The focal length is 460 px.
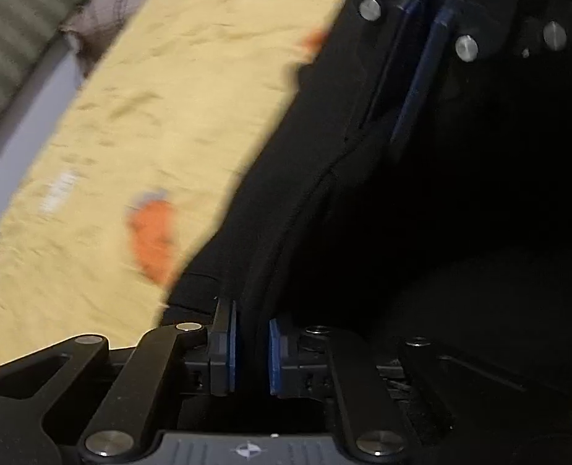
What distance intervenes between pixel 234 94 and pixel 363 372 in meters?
0.325

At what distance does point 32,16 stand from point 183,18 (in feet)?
2.841

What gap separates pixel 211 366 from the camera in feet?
0.338

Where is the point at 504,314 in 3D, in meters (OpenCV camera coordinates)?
(0.083, 0.032, 0.159)

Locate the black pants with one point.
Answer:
(469, 219)

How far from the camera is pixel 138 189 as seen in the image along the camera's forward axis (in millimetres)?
391

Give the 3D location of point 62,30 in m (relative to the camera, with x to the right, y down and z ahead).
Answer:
(-0.644, -0.581, 1.132)

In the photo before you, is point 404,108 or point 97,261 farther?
point 97,261

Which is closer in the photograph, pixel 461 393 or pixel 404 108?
pixel 461 393

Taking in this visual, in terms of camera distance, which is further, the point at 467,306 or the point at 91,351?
the point at 467,306

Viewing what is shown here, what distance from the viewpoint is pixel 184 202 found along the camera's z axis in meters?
0.340

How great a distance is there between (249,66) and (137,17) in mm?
411

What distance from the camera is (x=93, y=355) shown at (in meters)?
0.088

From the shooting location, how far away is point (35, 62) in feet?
3.640

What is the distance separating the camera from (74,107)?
621 mm

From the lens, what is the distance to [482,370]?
83mm

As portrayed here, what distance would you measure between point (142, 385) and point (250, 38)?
0.388 meters

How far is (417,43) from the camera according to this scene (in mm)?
130
